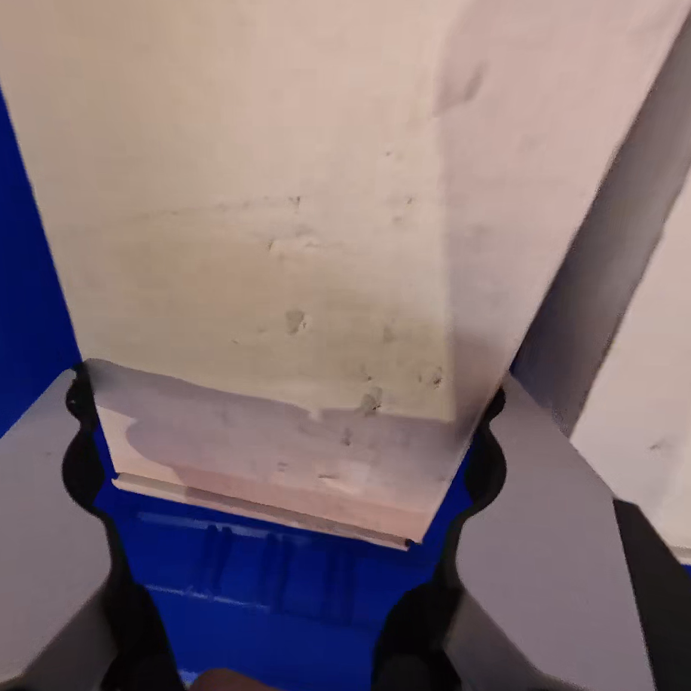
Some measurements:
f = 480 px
Q: camera to the spot at (201, 547) longer than camera to the spot at (466, 153)? (yes/no)
A: Yes
Q: camera to the spot at (201, 378) longer than camera to the spot at (670, 33)? (yes/no)
A: Yes
Q: camera to the spot at (552, 394) longer than camera to the spot at (98, 263)? (yes/no)
A: Yes
Q: What is the distance between the camera and the spot at (393, 306)? Round it.
A: It's roughly 10 cm from the lens.
Q: How far from the spot at (670, 33) is the spot at (201, 547)? Round it.
A: It's about 17 cm.
